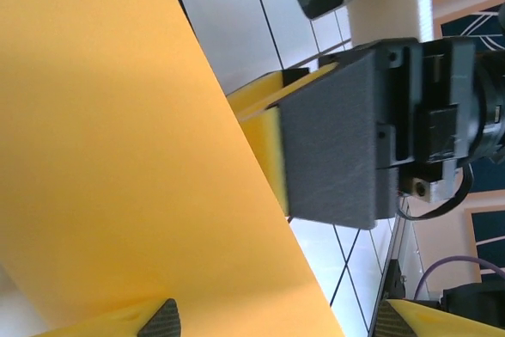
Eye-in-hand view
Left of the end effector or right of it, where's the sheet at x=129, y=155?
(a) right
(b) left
(b) left

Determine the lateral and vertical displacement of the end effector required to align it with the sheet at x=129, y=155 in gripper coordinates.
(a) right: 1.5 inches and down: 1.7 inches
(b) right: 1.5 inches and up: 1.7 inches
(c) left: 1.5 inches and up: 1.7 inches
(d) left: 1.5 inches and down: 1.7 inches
(c) left: 1.5 inches and up: 1.7 inches

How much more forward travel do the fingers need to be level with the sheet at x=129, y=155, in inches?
0.4 inches

